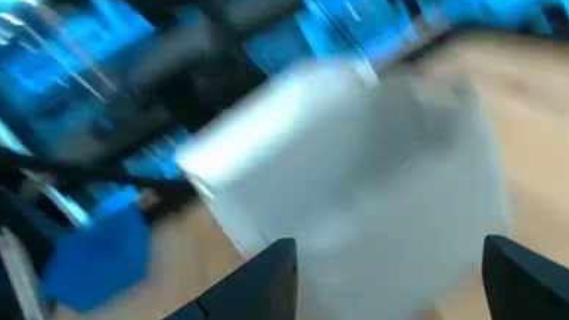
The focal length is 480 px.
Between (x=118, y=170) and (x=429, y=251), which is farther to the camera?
(x=118, y=170)

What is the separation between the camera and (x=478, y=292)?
322mm

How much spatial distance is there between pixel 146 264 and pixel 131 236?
0.134 ft

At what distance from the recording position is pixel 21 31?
3.360 meters

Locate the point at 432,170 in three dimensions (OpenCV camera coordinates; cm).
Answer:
(9.6, 0.7, 30.0)

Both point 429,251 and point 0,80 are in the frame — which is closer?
point 429,251

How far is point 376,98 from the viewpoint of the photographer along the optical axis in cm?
42.9

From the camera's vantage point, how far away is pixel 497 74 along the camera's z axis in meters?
0.571

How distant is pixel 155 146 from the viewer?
3.616 feet

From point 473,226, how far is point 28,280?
594mm

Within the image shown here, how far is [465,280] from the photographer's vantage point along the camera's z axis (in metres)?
0.338

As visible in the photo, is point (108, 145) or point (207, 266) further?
point (108, 145)

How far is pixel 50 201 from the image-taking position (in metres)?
0.772

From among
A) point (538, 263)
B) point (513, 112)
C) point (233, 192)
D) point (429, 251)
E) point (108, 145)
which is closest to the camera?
point (538, 263)

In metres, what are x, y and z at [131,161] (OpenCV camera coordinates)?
(-0.327, 0.004, 1.098)

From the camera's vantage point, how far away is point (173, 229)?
68.7 centimetres

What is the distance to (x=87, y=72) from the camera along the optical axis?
3505 millimetres

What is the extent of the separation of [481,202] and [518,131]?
0.550 feet

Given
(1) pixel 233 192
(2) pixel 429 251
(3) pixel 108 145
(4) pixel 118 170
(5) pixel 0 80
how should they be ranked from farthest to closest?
(5) pixel 0 80 → (3) pixel 108 145 → (4) pixel 118 170 → (1) pixel 233 192 → (2) pixel 429 251

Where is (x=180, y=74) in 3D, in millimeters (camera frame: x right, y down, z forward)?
(-214, -180, 1057)

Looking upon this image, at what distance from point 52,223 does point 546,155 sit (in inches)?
26.25

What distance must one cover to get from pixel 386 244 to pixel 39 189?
61.0 cm

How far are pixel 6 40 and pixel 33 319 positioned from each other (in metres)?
3.243
